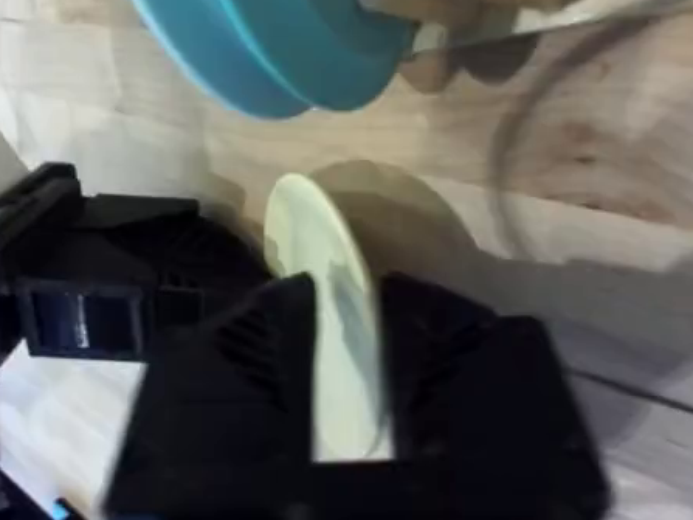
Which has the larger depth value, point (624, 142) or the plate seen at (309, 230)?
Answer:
The plate seen at (309, 230) is more distant.
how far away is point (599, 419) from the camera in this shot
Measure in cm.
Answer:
Looks like 20.0 centimetres.
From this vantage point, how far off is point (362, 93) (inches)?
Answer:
Its depth is about 5.8 inches.
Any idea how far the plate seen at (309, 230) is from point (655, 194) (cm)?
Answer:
They're about 12.0 centimetres apart.
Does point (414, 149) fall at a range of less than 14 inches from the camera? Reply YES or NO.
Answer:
YES.
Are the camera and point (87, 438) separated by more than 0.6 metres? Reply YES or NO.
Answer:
NO.
